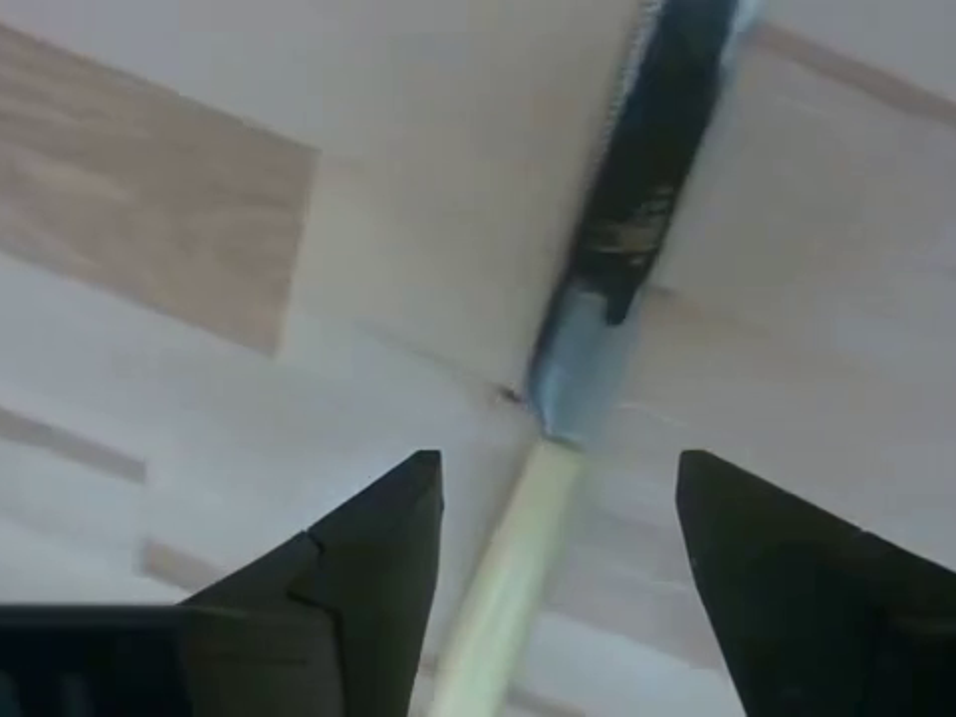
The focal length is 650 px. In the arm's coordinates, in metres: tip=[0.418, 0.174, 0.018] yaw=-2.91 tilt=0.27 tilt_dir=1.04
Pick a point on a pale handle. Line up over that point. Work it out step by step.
Pale handle: pixel (504, 594)
Going straight down, the gripper lands at: (576, 398)
Offset right in the picture ≈ -0.013 m
Offset up in the picture ≈ -0.055 m
Picture right, in the arm's axes = (cos(yaw), sin(yaw)) = (cos(-2.91), sin(-2.91)) = (-0.973, -0.230)
Picture up, in the arm's axes = (-sin(yaw), cos(yaw)) = (0.230, -0.973)
Move = offset right × picture right + offset up × picture up = -0.013 × (-0.973, -0.230) + (-0.055) × (0.230, -0.973) = (0.000, 0.057) m
Target = tip + move = (0.418, 0.174) + (0.000, 0.057) = (0.418, 0.231) m
Distance to move = √(0.000² + 0.057²) = 0.057 m
Lined up to begin with (within 0.02 m)? 0.057 ≥ 0.02, so no
